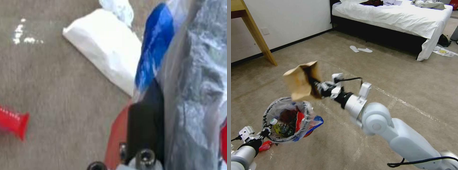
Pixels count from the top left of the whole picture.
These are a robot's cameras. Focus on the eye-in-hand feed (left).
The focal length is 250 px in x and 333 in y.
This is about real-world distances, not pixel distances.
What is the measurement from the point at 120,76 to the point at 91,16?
0.112 meters

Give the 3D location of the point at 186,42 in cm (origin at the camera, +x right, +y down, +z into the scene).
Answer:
(3.0, -1.3, 9.9)

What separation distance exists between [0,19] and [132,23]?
0.293m

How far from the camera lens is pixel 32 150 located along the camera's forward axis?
43.0 cm

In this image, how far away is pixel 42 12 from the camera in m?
0.525

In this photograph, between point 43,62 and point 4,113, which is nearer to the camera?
point 4,113

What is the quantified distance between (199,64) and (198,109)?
14mm

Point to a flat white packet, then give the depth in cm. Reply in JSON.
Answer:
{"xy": [105, 46], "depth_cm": 50.9}

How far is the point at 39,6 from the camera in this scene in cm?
52.7

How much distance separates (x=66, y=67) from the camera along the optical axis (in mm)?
504

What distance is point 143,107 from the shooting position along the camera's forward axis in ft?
0.378

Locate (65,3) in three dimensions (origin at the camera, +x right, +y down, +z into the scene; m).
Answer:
(-0.102, -0.134, 0.556)

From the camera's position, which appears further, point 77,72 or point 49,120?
point 77,72

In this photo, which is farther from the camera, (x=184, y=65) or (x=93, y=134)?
(x=93, y=134)

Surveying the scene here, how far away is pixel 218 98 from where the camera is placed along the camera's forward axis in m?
0.091

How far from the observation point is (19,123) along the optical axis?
40.7 centimetres

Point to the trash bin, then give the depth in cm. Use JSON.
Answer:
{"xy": [200, 83], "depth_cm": 9.4}

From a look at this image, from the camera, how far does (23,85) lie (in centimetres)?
46.0

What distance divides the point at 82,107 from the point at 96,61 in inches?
3.21
